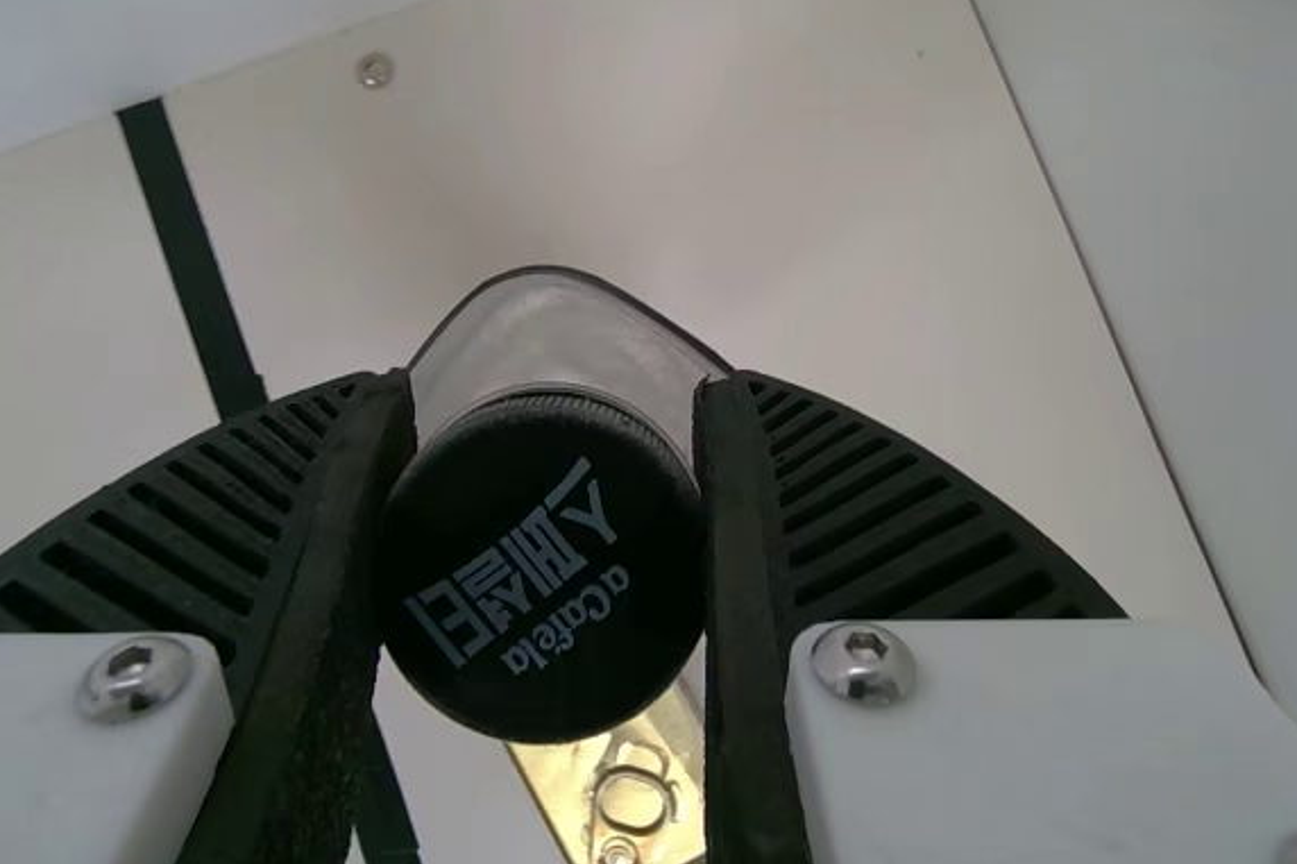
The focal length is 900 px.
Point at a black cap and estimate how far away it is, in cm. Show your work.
Location: (538, 586)
Opposite edges: (540, 395), (540, 740)
Apparent size = 740 - 395 = 345 px
True size ≈ 3.9 cm
Distance = focal length * true size / apparent size = 900 * 3.9 / 345 = 10.2 cm
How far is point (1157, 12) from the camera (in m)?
0.256
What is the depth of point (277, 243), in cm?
33.1
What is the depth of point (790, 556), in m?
0.082
